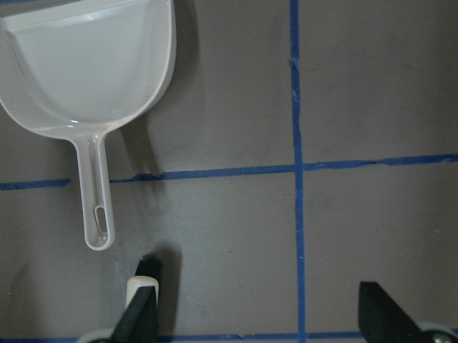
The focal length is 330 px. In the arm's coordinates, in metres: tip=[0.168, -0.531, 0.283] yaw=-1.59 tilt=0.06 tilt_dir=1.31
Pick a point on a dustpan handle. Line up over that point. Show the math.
Dustpan handle: pixel (94, 182)
Where the gripper would land: (253, 194)
Error right in the image ≈ -0.177 m
Error up in the image ≈ 0.030 m
Image right, in the arm's axes = (cos(yaw), sin(yaw)) = (cos(-1.59), sin(-1.59)) = (-0.019, -1.000)
Image up, in the arm's axes = (-sin(yaw), cos(yaw)) = (1.000, -0.019)
Move = error right × image right + error up × image up = -0.177 × (-0.019, -1.000) + 0.030 × (1.000, -0.019) = (0.033, 0.176) m
Goal = tip + move = (0.168, -0.531) + (0.033, 0.176) = (0.201, -0.355) m
Length of the move = √(0.033² + 0.176²) = 0.179 m
Lined up before moving (within 0.02 m)? 0.179 ≥ 0.02, so no
